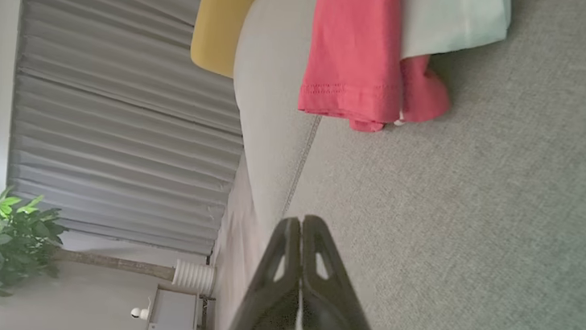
Question: Between the spot at (229,187) and the spot at (528,252), which is further from where the shot was taken?
Answer: spot at (229,187)

Question: The spot at (525,170) vs the spot at (6,84): is the first one farther from the camera? Yes or no?
Answer: No.

Question: Tell me the distance from the camera to the spot at (30,99). Give it in m. Just the number.
Answer: 3.56

